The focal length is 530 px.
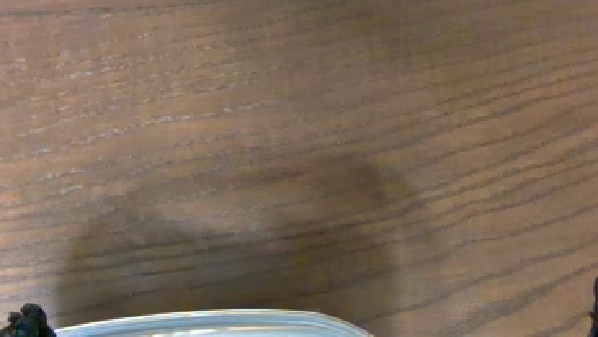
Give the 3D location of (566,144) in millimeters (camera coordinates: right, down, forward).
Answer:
(119, -11, 233)

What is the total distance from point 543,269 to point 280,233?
11.8 centimetres

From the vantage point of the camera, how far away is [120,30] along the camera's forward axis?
22.6cm

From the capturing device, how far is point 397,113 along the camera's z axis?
0.756 feet

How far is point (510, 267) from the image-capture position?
0.233 meters

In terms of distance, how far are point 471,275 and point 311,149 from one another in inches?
3.53

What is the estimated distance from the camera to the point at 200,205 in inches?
8.99

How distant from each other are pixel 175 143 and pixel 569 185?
0.572 feet

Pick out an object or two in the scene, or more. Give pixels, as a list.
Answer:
- clear plastic container (232, 329)

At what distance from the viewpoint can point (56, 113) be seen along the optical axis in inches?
8.88

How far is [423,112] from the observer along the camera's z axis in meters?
0.231

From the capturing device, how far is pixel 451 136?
0.759 ft

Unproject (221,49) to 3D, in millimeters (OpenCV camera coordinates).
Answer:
(-33, -51, 227)

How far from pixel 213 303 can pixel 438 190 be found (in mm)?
109

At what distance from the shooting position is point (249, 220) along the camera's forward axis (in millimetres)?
229
